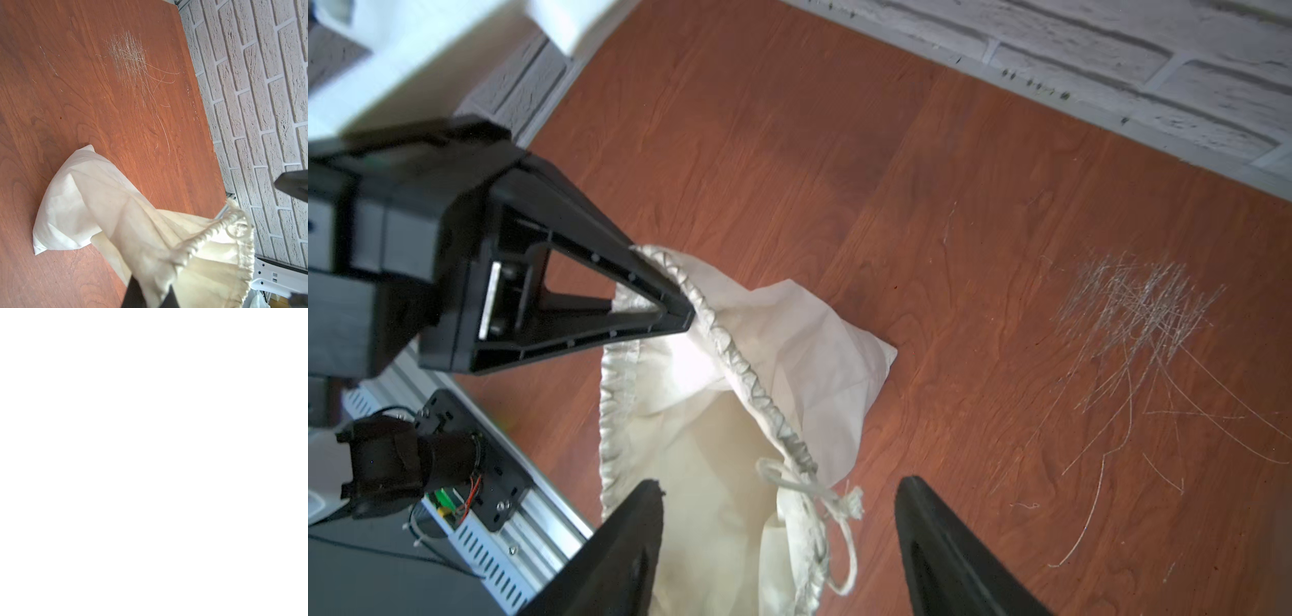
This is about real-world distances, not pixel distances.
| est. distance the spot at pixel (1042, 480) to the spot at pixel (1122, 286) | 21.2 cm |
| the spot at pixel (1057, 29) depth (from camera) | 38.9 cm |
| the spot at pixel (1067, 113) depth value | 42.3 cm |
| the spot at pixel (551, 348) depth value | 12.9 cm |
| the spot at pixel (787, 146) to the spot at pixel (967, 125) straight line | 23.2 cm |
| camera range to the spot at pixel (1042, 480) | 34.8 cm |
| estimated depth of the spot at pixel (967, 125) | 43.9 cm |
